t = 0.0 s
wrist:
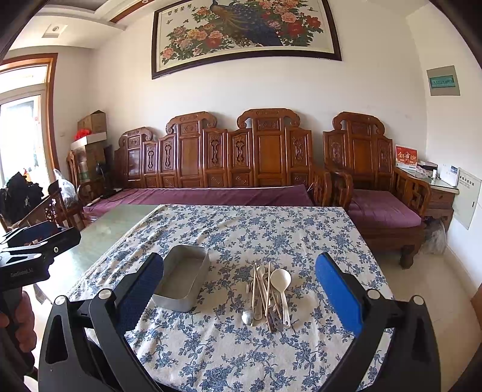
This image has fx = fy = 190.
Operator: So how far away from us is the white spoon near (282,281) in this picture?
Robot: About 44.9 cm.
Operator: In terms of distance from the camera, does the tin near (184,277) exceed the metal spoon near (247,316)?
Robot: Yes.
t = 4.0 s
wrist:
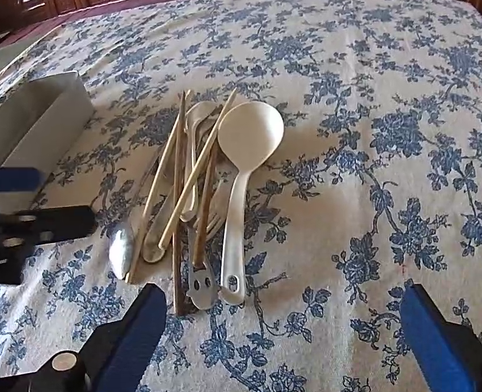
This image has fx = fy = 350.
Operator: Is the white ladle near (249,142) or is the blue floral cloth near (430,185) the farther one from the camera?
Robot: The white ladle.
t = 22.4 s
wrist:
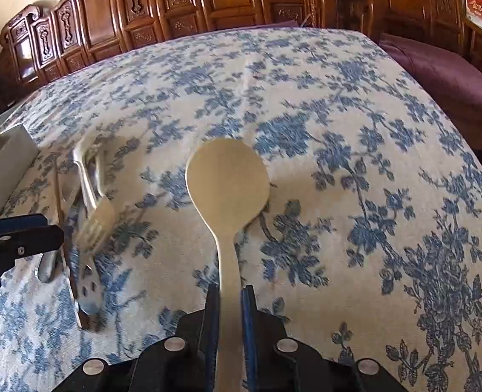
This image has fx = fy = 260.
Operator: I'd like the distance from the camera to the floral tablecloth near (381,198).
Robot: About 16.4 cm.
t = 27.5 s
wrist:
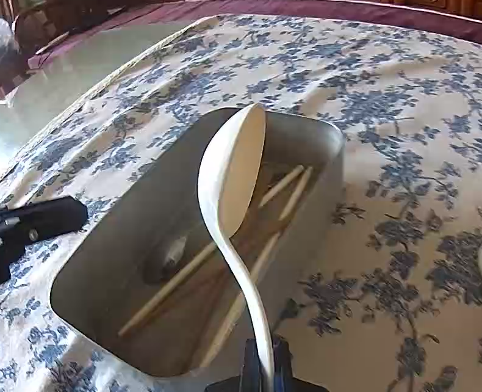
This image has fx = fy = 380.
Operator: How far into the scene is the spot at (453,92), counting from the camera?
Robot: About 37.7 cm.
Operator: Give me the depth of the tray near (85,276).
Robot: About 22.9 cm.
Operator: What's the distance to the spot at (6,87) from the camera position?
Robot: About 149.9 cm.
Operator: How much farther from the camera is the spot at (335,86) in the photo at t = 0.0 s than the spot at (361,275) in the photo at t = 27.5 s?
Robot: 95.5 cm.
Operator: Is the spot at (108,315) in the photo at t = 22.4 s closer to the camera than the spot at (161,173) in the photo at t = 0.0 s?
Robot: Yes.
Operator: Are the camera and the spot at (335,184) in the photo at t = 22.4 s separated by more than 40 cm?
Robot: No.
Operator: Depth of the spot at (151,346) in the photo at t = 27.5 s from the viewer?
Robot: About 22.2 cm.
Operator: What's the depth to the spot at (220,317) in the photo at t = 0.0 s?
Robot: About 37.0 cm.
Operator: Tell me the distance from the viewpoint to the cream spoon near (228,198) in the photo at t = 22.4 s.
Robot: About 16.1 cm.
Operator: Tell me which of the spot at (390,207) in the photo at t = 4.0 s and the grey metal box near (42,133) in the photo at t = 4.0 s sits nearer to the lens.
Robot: The spot at (390,207) in the photo at t = 4.0 s.
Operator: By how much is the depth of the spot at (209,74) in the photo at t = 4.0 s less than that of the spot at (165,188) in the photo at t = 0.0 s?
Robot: 127.8 cm.
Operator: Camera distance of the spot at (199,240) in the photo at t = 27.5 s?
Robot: About 27.8 cm.
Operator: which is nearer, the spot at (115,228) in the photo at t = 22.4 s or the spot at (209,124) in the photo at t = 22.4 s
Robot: The spot at (115,228) in the photo at t = 22.4 s.
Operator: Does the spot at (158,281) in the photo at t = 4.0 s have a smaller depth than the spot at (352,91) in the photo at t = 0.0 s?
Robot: Yes.
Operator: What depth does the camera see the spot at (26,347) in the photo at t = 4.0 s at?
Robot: About 20.6 cm.
